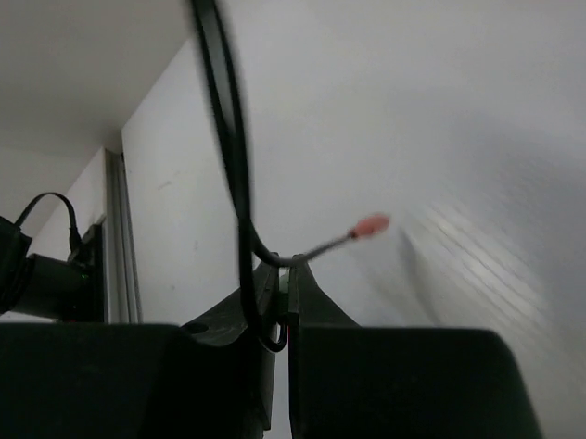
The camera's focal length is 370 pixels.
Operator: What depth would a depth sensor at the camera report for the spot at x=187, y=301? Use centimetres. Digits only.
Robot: 28.8
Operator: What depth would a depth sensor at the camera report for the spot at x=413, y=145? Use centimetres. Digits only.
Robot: 20.2
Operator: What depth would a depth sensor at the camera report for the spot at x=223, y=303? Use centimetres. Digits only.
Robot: 9.4
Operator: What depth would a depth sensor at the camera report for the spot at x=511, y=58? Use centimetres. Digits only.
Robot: 18.2
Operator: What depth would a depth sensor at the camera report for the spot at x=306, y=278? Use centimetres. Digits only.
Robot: 11.3
